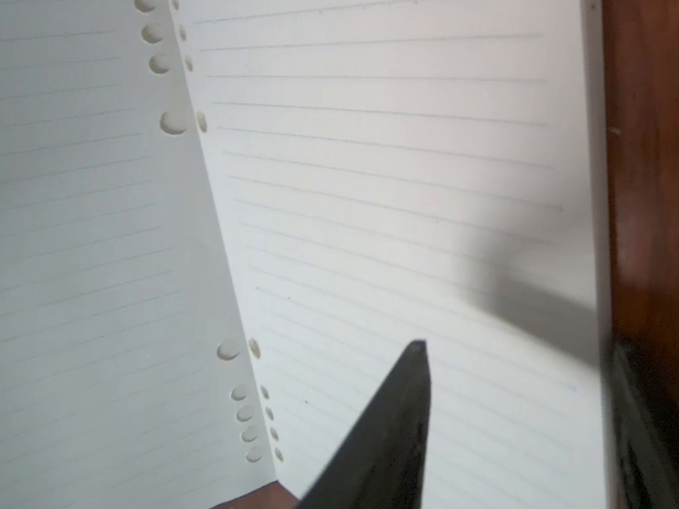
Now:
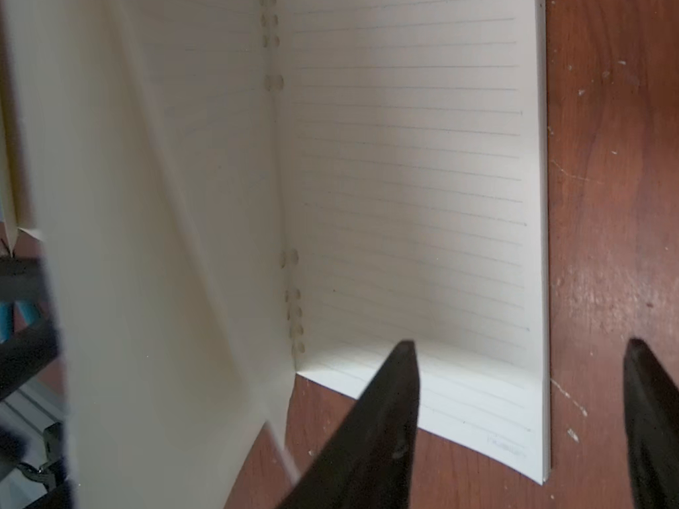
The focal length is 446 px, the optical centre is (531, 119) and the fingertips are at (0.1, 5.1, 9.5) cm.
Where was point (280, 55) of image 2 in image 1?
[193, 84]
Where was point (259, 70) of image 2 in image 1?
[150, 107]
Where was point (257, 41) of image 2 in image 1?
[142, 67]
